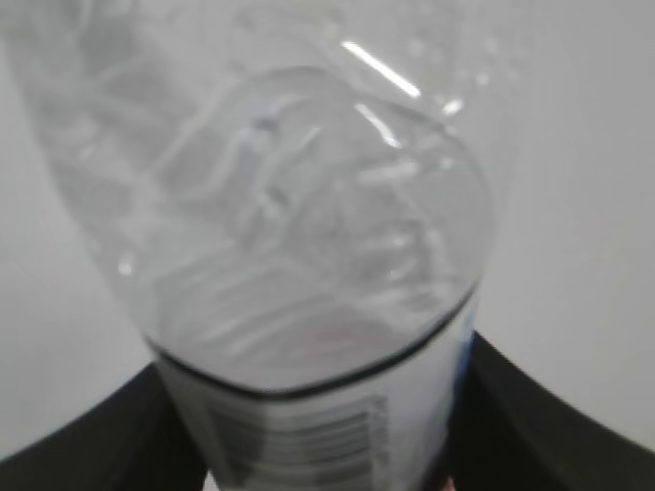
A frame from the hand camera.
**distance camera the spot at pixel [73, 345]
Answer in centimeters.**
Looks like 27.0 centimeters.

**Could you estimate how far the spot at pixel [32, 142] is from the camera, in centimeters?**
I'd say 32.3 centimeters.

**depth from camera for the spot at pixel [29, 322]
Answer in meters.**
The depth is 0.259 meters.

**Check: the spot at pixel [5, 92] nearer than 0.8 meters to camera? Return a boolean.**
true

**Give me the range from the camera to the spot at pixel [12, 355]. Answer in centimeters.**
It's roughly 24.3 centimeters from the lens.

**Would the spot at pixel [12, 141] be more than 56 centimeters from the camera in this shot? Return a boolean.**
false

